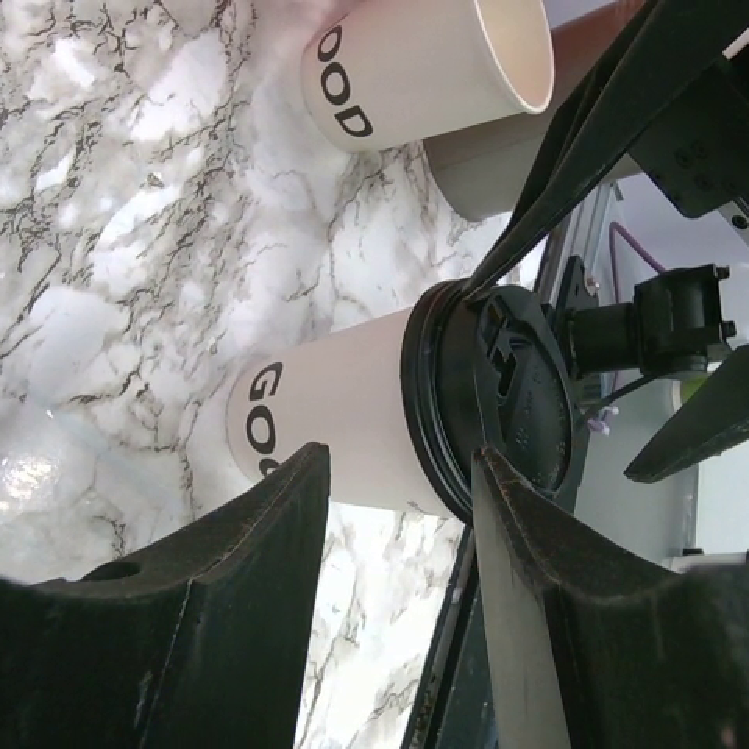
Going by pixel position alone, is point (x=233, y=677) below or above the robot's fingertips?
Below.
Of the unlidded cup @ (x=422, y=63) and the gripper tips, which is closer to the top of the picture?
The unlidded cup @ (x=422, y=63).
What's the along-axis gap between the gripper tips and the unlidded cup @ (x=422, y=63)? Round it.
21 cm.
